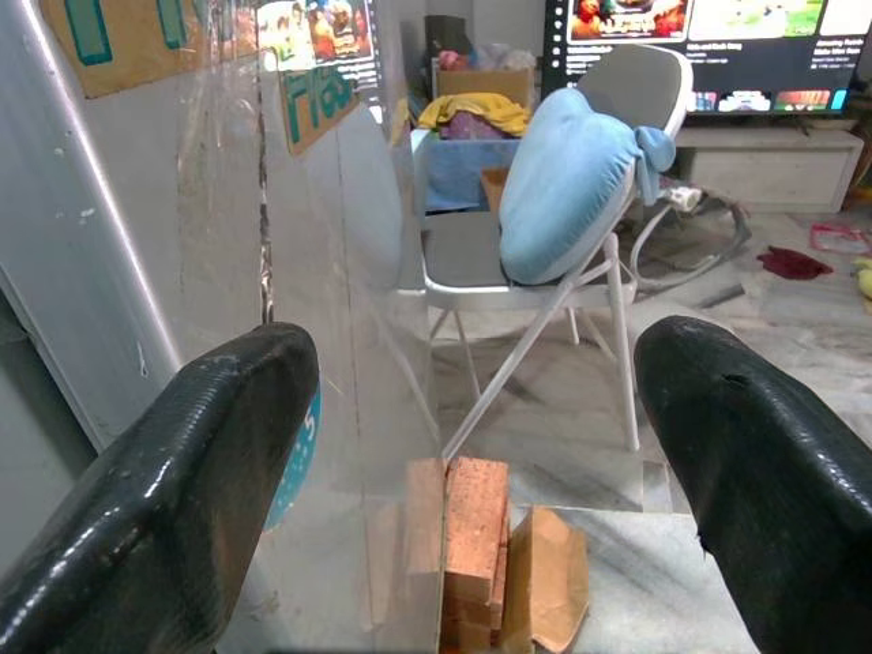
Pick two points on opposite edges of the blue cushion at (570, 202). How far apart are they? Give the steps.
Physical size ≈ 28.1 cm
Endpoints: (531, 283), (612, 118)
Size in the image = √((612 - 531)² + (283 - 118)²) = 184 px
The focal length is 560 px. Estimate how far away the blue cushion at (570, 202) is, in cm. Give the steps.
Distance from the camera = focal length × physical size / size in the image = 560 × 28.1 / 184 = 85.5 cm
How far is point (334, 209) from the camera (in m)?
0.268
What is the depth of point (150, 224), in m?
0.125
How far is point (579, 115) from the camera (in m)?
0.947
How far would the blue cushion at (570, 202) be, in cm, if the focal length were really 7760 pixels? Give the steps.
Distance from the camera = focal length × physical size / size in the image = 7760 × 28.1 / 184 = 1185.1 cm
